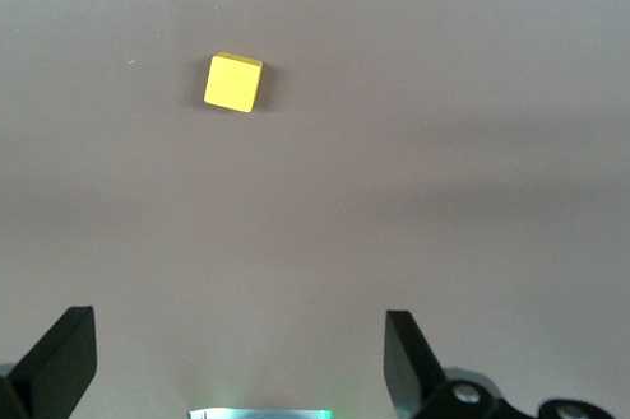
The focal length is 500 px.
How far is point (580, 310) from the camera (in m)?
0.619
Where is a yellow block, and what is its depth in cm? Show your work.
Location: (232, 83)
Edge pixels: (227, 107), (238, 56)
Apparent size = √((238 − 227)² + (107 − 56)²) = 52 px
Actual size ≈ 5.4 cm
Distance = focal length × actual size ÷ apparent size = 500 × 5.4 ÷ 52 = 51.9 cm
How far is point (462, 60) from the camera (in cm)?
53.9
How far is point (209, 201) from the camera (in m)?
0.594
